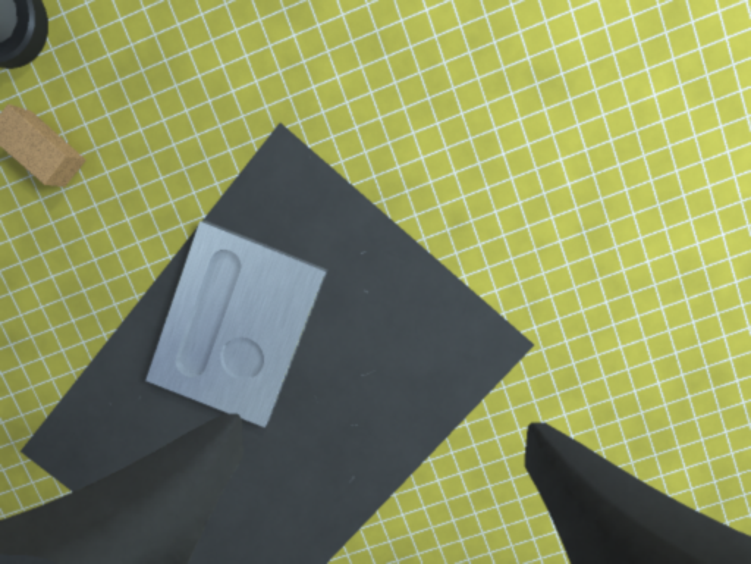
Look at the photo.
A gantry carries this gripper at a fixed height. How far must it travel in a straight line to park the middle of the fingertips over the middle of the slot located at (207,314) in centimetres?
19.2
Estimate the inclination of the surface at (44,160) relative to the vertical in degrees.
90
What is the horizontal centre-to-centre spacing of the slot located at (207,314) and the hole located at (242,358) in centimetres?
5.9
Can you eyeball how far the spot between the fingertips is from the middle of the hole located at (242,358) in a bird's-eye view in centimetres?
17.6
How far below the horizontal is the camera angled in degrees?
82
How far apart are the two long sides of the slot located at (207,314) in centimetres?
3.3
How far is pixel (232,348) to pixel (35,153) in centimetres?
27.2
